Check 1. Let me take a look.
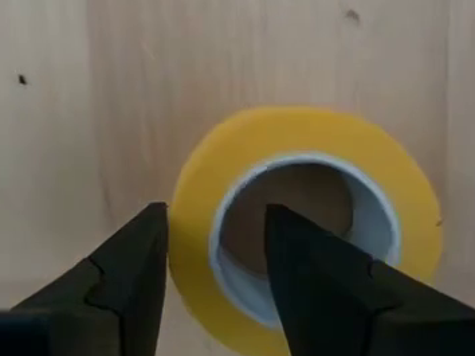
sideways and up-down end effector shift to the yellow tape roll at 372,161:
Right: 0.03 metres; up: 0.02 metres.
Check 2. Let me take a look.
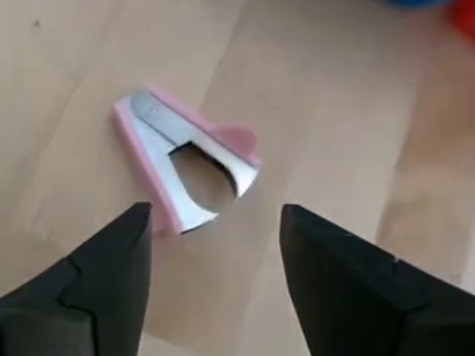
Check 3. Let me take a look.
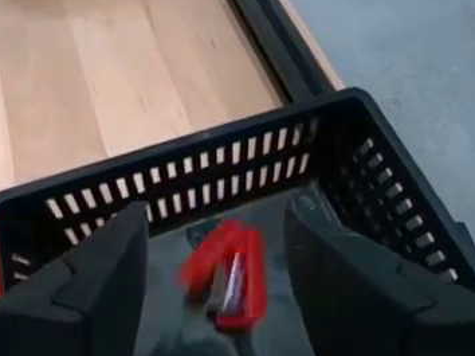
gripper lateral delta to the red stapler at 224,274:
Right: 0.01 metres.
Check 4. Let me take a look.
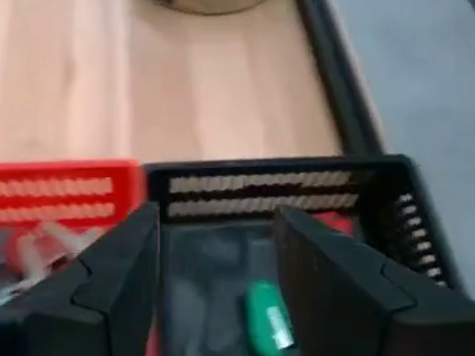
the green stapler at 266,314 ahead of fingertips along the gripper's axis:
0.09 metres.
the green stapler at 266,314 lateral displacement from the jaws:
Right: 0.04 metres.
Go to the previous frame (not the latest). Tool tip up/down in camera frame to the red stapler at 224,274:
Down.
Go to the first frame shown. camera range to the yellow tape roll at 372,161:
0.10 metres.
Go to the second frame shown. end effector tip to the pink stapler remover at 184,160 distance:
0.07 metres.
